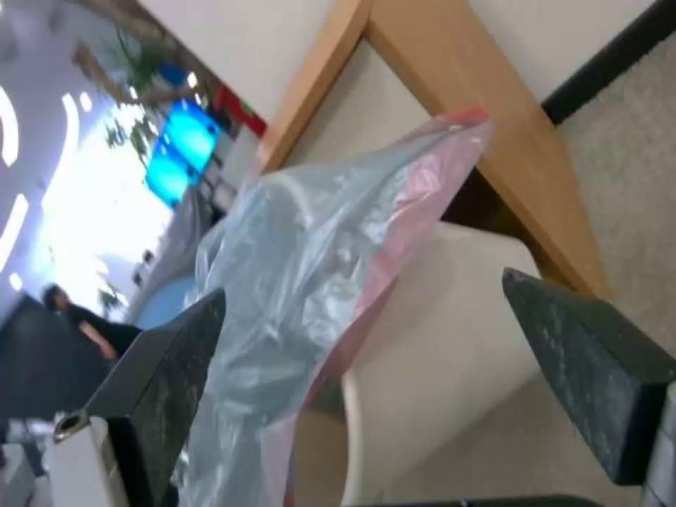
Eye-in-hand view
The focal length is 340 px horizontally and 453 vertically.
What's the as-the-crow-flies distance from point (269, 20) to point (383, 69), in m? 0.447 m
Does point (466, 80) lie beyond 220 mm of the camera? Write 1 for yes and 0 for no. 1
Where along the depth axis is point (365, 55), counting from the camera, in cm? 31.4 cm
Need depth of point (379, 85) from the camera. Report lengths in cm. 33.0 cm
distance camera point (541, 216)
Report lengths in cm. 40.2 cm
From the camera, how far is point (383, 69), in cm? 31.9 cm
